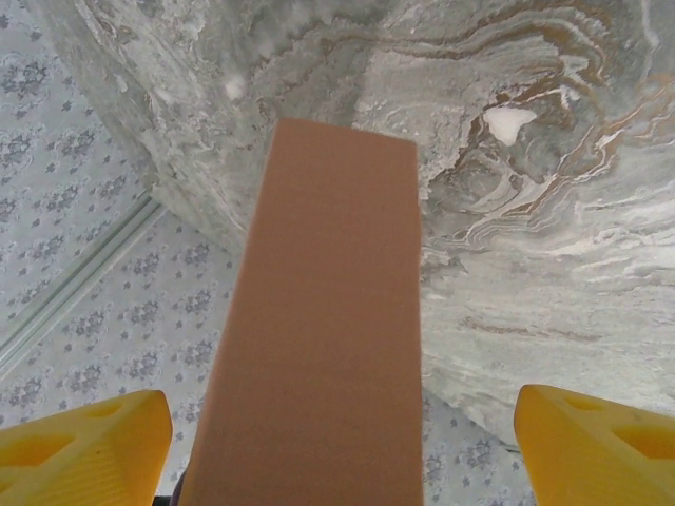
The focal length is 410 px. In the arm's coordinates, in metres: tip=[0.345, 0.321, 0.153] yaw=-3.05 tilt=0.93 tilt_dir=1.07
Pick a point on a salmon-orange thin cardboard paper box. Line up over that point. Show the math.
Salmon-orange thin cardboard paper box: at (310, 421)
Spot straight below the gripper: (579, 61)
Offset right in the image ~ -0.003 m
Offset up in the image ~ 0.021 m (as if seen from straight overhead; perspective puts the point's pixel below the landing spot)
Image right, in the arm's axes = (cos(yaw), sin(yaw)) = (cos(-3.05), sin(-3.05)) = (-0.996, -0.091)
Image up, in the arm's axes = (-sin(yaw), cos(yaw)) = (0.091, -0.996)
Move = offset right * image right + offset up * image up = -0.003 * (-0.996, -0.091) + 0.021 * (0.091, -0.996) = (0.005, -0.021) m
Goal = tip + move = (0.345, 0.321) + (0.005, -0.021) = (0.350, 0.300) m
Length of the move = sqrt(0.005**2 + (-0.021)**2) = 0.022 m
Lined up before moving (within 0.02 m)? 0.022 >= 0.02, so no
